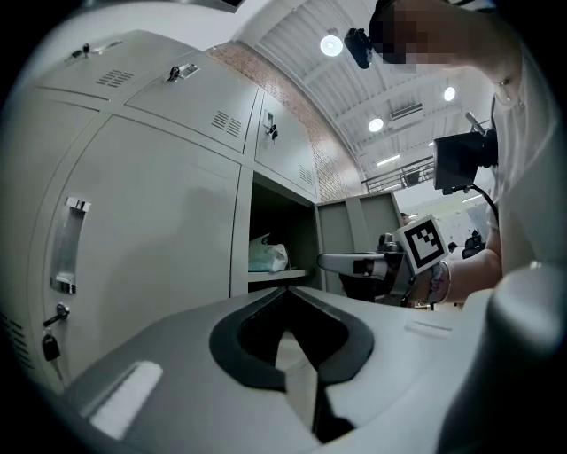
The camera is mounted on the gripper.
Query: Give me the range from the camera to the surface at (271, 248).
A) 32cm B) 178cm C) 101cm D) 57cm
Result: A
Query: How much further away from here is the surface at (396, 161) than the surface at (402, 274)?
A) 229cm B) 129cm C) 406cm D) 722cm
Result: C
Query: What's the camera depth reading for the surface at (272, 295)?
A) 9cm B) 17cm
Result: A
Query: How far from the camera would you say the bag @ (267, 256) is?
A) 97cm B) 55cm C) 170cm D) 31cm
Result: D
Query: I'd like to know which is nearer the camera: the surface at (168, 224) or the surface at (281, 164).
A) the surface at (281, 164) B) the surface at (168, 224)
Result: B
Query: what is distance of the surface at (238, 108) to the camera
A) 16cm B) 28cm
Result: B
